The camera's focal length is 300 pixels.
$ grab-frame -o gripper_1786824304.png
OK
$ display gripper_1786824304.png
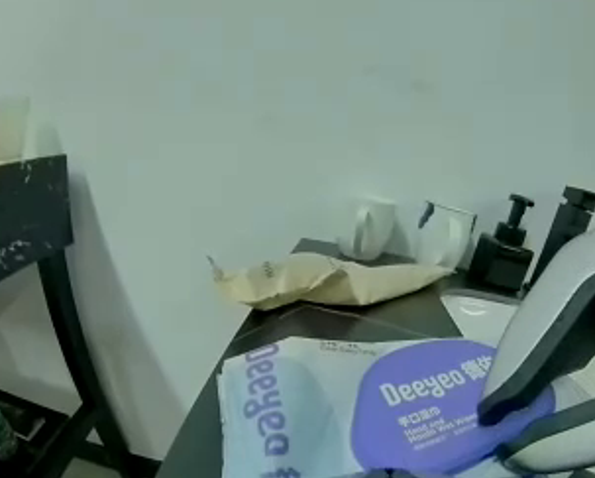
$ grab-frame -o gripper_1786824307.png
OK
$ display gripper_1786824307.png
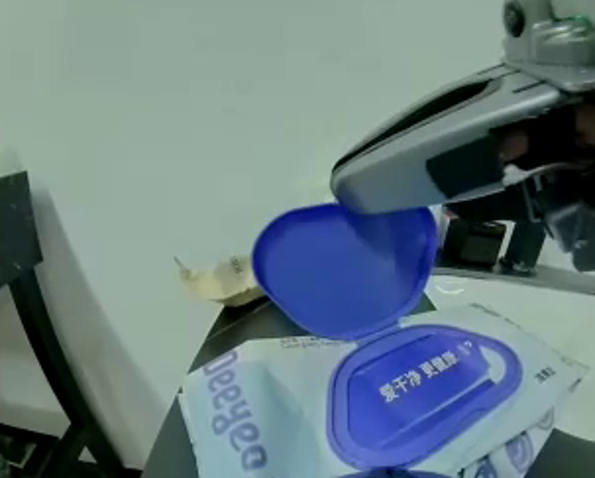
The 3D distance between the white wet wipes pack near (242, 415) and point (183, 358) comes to 0.507 m.
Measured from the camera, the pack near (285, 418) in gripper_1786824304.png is 0.099 m away.
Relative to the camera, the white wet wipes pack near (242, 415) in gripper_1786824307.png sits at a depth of 0.099 m.
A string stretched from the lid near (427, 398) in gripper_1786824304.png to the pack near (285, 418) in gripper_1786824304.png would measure 0.064 m.
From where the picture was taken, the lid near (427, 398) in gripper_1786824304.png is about 0.109 m away.
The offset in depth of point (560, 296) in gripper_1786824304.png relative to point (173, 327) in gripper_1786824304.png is -0.463 m.
